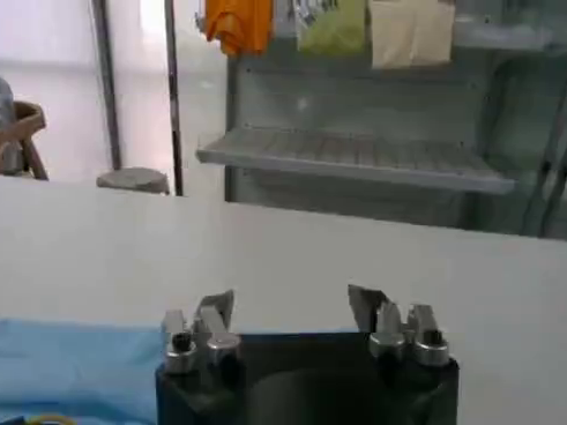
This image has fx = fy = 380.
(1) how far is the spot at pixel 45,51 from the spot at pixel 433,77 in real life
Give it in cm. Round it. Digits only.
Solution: 176
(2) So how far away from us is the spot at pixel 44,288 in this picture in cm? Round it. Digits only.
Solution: 38
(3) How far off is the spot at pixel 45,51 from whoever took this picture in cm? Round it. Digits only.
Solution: 183
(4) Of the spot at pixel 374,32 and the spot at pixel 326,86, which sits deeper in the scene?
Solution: spot at pixel 326,86
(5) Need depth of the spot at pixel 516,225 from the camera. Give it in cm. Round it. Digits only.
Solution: 100
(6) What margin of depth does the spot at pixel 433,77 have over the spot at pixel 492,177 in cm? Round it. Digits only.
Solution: 25
